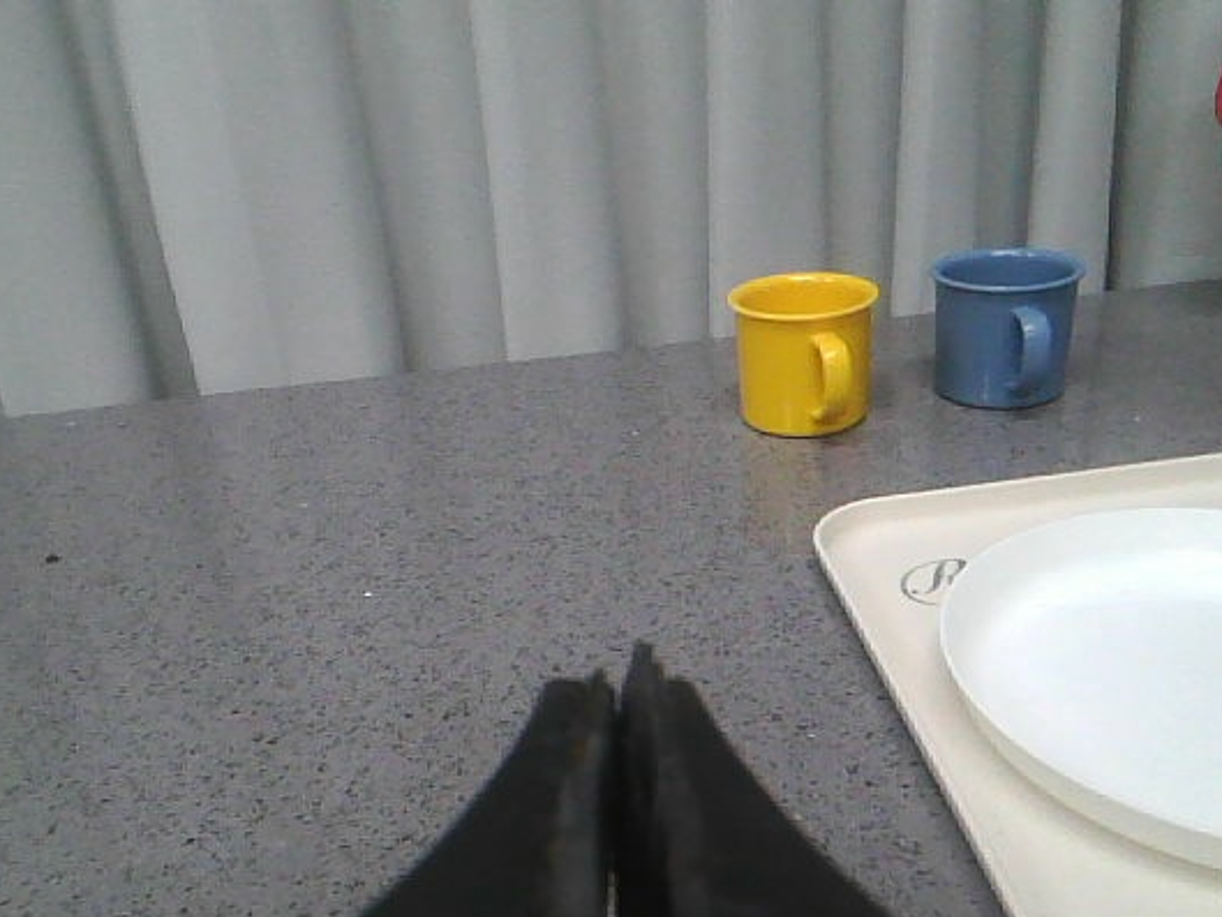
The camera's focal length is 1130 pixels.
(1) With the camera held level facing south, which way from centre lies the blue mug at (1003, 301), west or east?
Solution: west
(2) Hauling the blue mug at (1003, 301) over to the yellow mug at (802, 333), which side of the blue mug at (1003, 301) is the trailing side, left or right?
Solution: right
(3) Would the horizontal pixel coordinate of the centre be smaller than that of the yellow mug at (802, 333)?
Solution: yes
